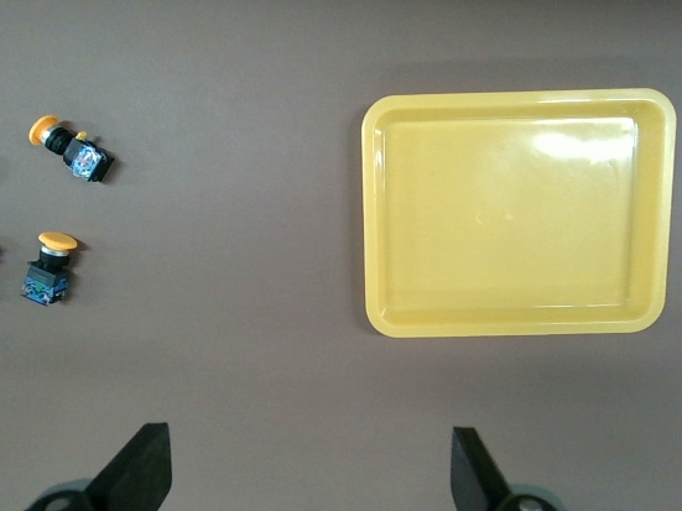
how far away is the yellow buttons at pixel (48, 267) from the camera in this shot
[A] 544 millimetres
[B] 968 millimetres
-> A
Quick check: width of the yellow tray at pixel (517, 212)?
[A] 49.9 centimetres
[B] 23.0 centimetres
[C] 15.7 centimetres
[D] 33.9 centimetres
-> D
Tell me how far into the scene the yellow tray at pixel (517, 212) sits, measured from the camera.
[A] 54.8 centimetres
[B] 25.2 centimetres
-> A
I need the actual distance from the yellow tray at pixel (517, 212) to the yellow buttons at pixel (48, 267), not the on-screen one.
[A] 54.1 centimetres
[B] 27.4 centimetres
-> A
